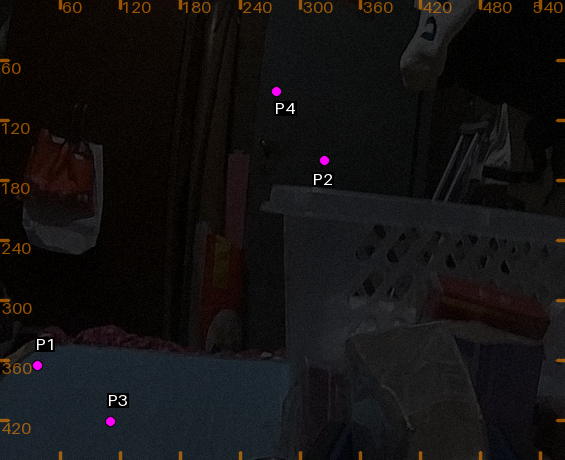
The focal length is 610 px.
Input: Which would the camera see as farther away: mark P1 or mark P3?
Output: Mark P1.
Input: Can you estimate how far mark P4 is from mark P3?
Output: 2.551 metres.
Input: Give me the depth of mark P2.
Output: 2.815 metres.
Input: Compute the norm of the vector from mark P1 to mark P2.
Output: 2.484 metres.
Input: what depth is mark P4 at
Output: 2.758 metres.
